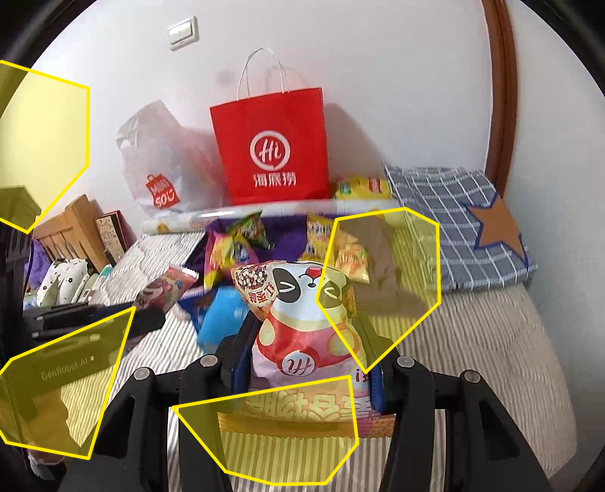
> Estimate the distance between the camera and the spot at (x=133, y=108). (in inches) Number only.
17.2
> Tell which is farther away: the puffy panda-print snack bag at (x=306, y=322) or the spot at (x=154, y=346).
spot at (x=154, y=346)
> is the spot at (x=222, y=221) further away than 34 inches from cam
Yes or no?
No
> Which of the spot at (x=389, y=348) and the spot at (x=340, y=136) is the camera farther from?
spot at (x=340, y=136)
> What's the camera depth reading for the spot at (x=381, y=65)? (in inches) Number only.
14.5
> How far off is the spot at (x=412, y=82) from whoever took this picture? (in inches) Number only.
15.1
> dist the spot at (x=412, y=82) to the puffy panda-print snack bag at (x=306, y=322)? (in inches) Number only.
22.6
